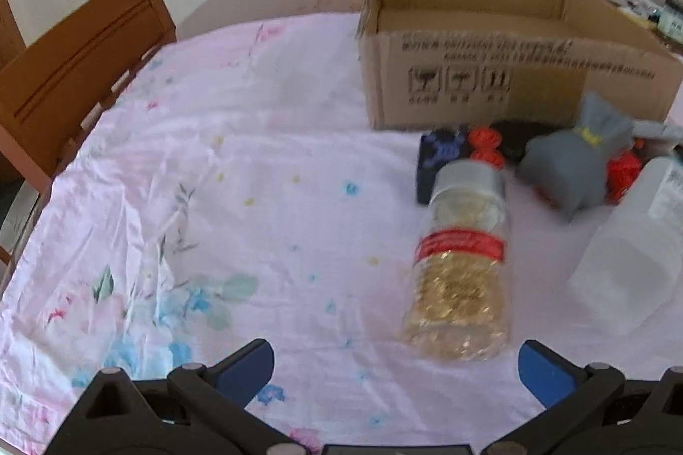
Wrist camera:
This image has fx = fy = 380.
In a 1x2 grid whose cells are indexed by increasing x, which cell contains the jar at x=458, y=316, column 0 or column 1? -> column 1
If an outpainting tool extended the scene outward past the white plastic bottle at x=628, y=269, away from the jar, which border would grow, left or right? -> right
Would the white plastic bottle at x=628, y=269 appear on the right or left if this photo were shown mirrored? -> left
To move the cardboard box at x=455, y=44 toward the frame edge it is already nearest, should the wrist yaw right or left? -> left
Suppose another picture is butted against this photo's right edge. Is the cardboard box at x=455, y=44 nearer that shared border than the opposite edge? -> yes
